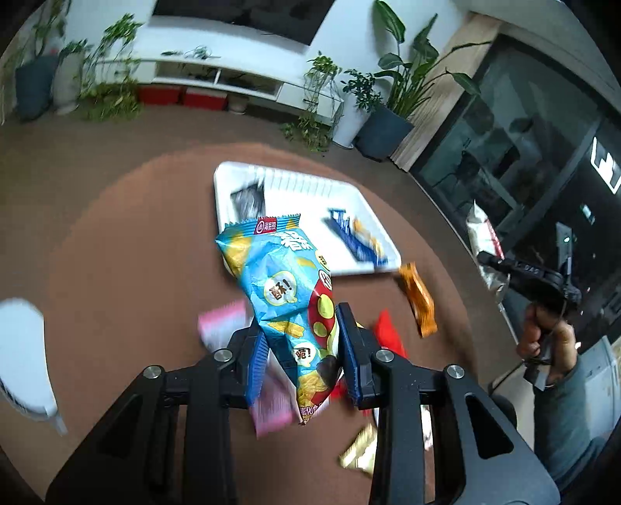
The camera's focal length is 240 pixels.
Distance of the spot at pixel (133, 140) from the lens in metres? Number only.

1.04

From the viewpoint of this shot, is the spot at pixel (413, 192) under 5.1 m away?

yes

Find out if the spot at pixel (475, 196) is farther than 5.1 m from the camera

no

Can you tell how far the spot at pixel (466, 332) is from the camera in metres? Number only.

0.40

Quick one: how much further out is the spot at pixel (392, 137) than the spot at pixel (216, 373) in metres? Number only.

1.93

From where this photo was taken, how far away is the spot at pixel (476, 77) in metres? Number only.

1.60

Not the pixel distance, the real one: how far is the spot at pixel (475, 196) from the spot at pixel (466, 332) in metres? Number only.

2.58

